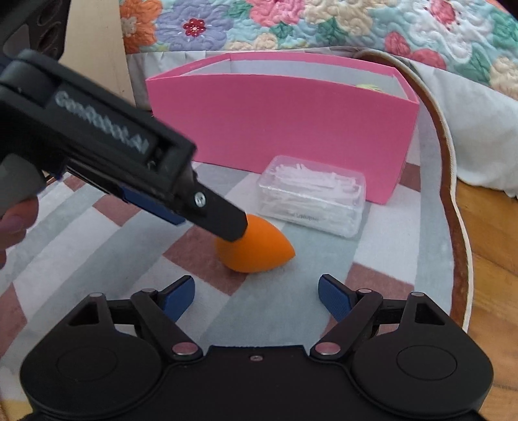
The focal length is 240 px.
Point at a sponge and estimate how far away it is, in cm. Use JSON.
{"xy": [255, 249], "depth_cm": 14.7}
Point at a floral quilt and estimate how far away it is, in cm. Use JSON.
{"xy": [323, 26], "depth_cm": 28.8}
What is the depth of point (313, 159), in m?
0.21
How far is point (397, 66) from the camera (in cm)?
25.7
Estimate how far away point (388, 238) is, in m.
0.18
